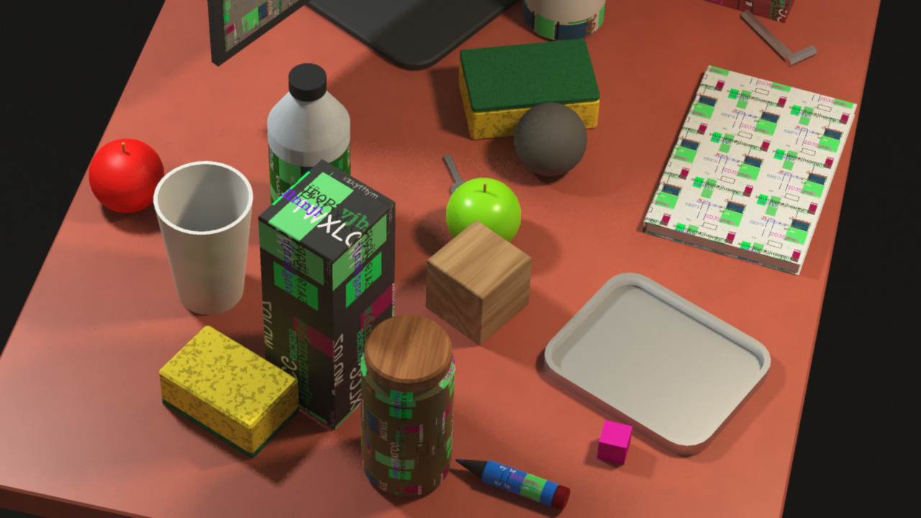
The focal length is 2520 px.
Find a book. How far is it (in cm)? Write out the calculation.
Location: (750, 170)
Edge pixels: (676, 142), (826, 195)
Size in the image = sqrt((826 - 676)^2 + (195 - 142)^2) = 159 px
True size: about 13.5 cm
Distance from the camera = focal length * true size / size in the image = 2520 * 13.5 / 159 = 214.0 cm
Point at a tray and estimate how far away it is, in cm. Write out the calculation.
Location: (657, 362)
Edge pixels: (576, 313), (738, 411)
Size in the image = sqrt((738 - 576)^2 + (411 - 313)^2) = 189 px
True size: about 15.6 cm
Distance from the camera = focal length * true size / size in the image = 2520 * 15.6 / 189 = 208.0 cm
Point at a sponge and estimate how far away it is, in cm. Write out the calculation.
Location: (525, 83)
Edge pixels: (461, 95), (596, 82)
Size in the image = sqrt((596 - 461)^2 + (95 - 82)^2) = 136 px
True size: about 11.7 cm
Distance from the camera = focal length * true size / size in the image = 2520 * 11.7 / 136 = 216.8 cm
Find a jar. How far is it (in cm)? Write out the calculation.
Location: (406, 405)
Edge pixels: (361, 405), (452, 405)
Size in the image = 452 - 361 = 91 px
True size: about 6.7 cm
Distance from the camera = focal length * true size / size in the image = 2520 * 6.7 / 91 = 185.5 cm
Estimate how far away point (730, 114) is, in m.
2.18
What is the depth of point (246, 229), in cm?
197.3
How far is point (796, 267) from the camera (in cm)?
207.3
